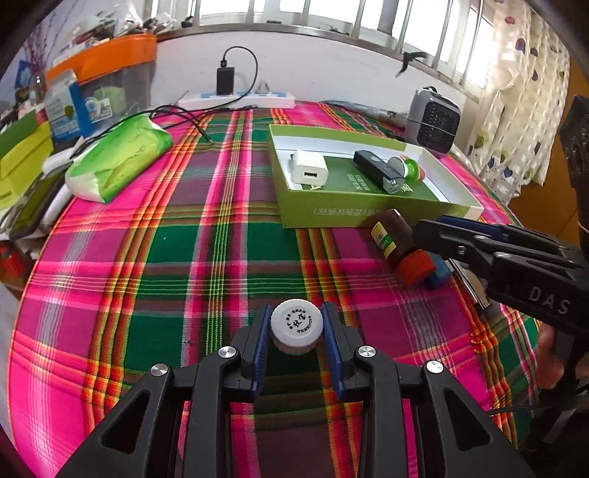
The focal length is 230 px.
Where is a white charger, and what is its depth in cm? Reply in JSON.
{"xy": [309, 168], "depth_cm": 20.2}
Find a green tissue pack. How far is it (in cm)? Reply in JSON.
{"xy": [117, 158], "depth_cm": 17.1}
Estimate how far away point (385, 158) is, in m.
0.291
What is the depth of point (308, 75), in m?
0.461
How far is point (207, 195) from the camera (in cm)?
19.0
